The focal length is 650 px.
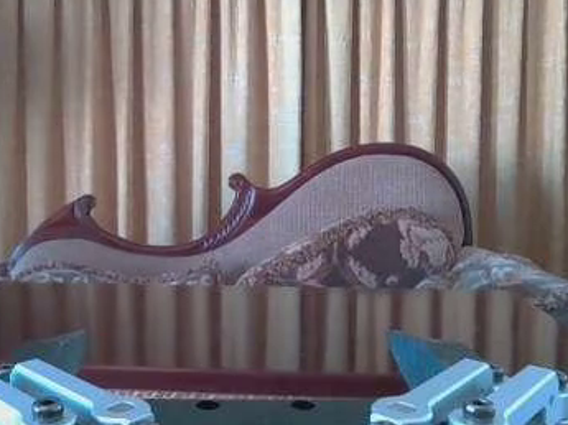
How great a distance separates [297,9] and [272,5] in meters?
0.112

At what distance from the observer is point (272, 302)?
1.024m

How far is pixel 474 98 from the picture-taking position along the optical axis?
285.3 centimetres

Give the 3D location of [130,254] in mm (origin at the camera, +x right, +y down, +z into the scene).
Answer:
(-553, 152, 2288)

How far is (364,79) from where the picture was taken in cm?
286.9

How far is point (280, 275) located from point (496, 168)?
1310mm

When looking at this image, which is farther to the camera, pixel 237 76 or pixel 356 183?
pixel 237 76

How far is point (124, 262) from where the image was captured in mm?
2243

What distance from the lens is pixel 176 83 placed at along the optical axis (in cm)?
282.0

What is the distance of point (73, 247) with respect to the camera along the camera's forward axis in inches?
88.55

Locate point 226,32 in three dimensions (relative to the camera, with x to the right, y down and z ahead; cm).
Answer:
(-25.2, -78.9, 278.5)

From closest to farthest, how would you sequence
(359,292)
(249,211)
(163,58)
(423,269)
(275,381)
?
(275,381)
(359,292)
(423,269)
(249,211)
(163,58)

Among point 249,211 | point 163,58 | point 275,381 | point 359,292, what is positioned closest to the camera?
point 275,381

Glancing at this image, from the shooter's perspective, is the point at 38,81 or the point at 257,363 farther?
the point at 38,81

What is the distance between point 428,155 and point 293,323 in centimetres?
154.5

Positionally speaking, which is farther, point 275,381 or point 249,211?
point 249,211

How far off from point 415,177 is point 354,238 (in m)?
0.379

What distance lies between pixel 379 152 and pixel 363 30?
782mm

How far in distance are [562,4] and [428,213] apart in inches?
49.82

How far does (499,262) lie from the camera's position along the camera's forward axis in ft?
6.342

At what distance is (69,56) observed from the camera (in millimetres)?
2786

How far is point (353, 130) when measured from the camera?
288.9 centimetres

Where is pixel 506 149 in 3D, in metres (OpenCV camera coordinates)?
(0.947, -0.275, 2.884)
